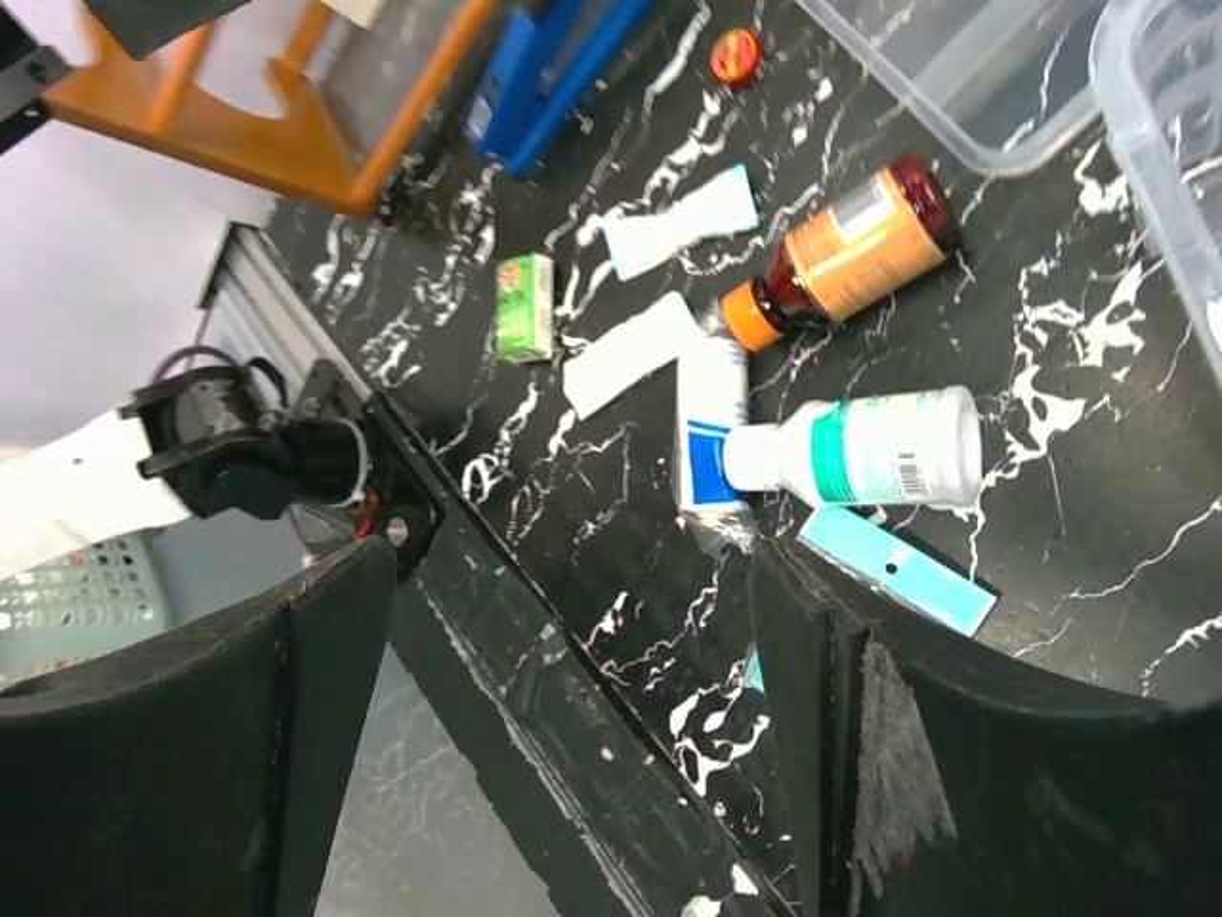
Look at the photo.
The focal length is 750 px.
The span of the brown bottle near (892, 228) along its longest direction is 9.9 centimetres.
Width-wise, the brown bottle near (892, 228) comes in at 4.1 centimetres.
A grasp on the white bottle near (898, 447) requires a jaw opening of about 4.0 centimetres.
The longest visible dimension of the white bottle near (898, 447) is 10.3 centimetres.
In camera coordinates, the brown bottle near (892, 228) has a depth of 28.4 centimetres.
